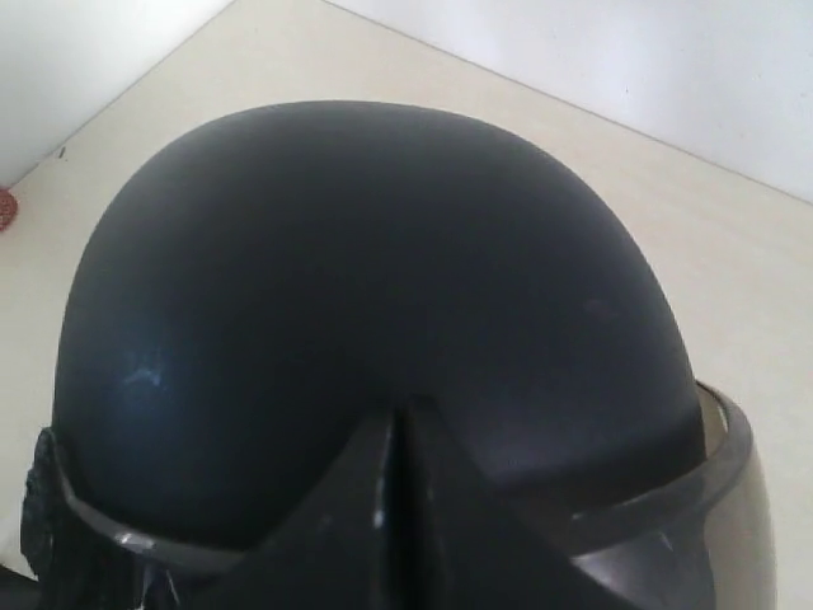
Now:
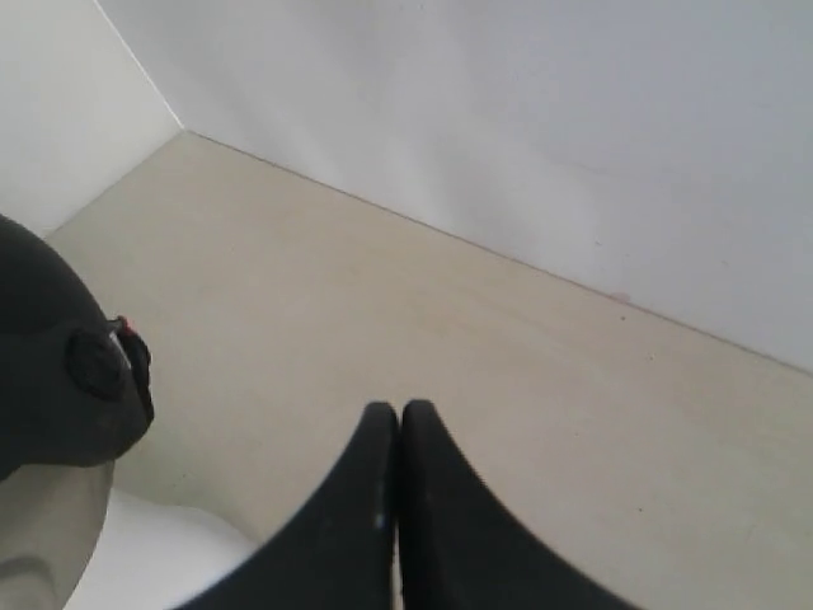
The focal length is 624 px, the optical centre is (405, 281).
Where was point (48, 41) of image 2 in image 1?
out of view
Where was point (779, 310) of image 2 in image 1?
out of view
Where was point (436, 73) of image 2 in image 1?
out of view
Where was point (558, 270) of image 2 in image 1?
out of view
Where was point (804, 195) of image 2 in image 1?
out of view
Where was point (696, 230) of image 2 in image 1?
out of view
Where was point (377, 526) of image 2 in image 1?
on the gripper
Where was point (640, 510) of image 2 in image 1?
out of view
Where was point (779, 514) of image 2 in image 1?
out of view
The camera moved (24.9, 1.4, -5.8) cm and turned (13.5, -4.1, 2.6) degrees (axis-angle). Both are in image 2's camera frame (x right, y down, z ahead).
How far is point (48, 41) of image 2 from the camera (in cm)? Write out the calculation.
Same point in image 1: out of view, so can't triangulate
Depth by eye ≈ 94.8 cm
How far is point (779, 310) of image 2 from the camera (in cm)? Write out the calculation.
Same point in image 1: out of view, so can't triangulate
Depth by eye ≈ 41.7 cm
